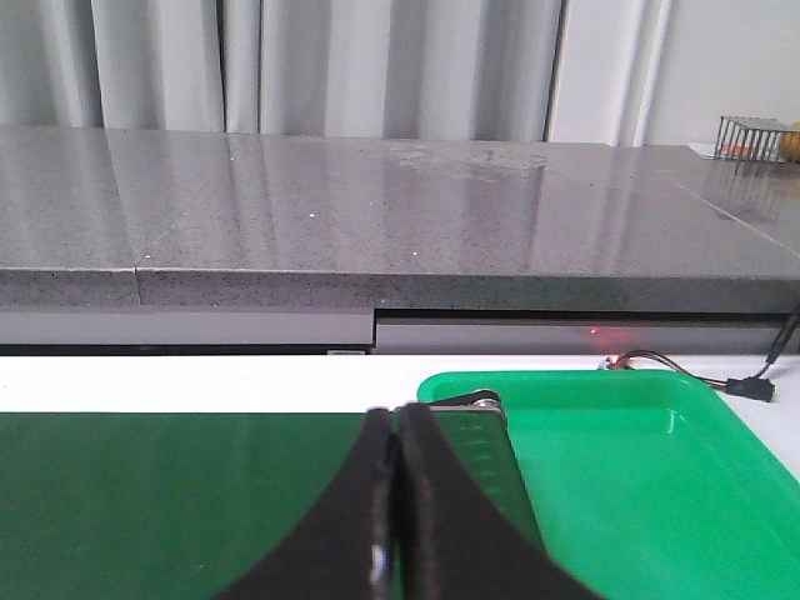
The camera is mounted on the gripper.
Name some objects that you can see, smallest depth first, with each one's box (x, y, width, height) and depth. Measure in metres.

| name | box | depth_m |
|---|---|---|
| dark green board | [0, 412, 538, 188] | 0.343 |
| green tray | [418, 371, 382, 229] | 0.471 |
| black cable connector | [722, 376, 53, 26] | 0.584 |
| orange fruit | [779, 121, 21, 41] | 1.078 |
| black wire basket | [714, 116, 86, 46] | 1.102 |
| white curtain | [0, 0, 561, 141] | 1.109 |

